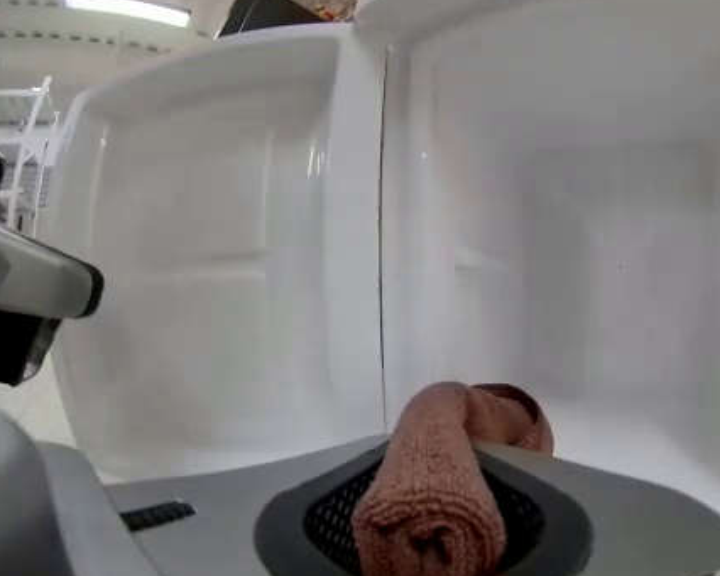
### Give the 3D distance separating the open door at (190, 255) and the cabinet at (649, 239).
382 millimeters

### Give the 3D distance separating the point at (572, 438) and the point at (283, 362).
286 millimeters

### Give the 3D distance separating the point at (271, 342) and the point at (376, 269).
96 millimeters

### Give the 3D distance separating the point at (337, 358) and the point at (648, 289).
267 millimeters

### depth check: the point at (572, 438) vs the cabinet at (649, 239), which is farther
the point at (572, 438)

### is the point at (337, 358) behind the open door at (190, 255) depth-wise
no

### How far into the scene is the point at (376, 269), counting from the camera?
137 millimeters

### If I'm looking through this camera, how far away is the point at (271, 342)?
180 millimeters

